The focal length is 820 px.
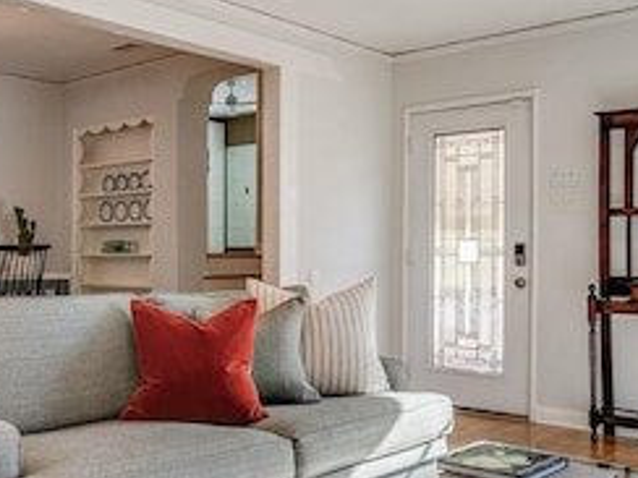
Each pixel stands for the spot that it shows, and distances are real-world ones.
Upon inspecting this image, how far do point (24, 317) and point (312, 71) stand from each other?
2923 mm

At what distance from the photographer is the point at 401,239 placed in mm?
5551

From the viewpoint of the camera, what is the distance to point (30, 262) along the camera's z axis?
19.5 ft

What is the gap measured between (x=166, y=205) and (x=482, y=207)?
262 centimetres

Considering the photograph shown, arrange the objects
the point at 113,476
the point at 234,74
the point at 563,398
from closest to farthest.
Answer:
the point at 113,476 → the point at 563,398 → the point at 234,74

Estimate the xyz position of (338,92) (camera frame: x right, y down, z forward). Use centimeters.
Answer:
(13, -94, 527)

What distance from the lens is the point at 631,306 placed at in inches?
169

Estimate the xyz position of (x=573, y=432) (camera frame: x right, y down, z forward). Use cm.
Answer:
(145, 110, 462)

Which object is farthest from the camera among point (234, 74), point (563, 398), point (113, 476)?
point (234, 74)

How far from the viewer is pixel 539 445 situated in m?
4.28

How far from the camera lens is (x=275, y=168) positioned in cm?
488

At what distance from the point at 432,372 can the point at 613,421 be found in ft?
4.49

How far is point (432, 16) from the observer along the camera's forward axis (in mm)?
4736

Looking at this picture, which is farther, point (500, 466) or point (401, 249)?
point (401, 249)

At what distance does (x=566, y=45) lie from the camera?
4.82 m

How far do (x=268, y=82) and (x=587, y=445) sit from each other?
275cm

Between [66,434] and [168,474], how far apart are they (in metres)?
0.43

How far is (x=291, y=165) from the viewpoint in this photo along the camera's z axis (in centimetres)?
492

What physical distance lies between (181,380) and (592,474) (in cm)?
130

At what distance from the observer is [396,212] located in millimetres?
5576

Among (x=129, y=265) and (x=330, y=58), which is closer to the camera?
(x=330, y=58)

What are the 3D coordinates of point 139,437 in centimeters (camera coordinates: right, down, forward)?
(-51, 57, 235)

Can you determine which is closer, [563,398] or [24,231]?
[563,398]
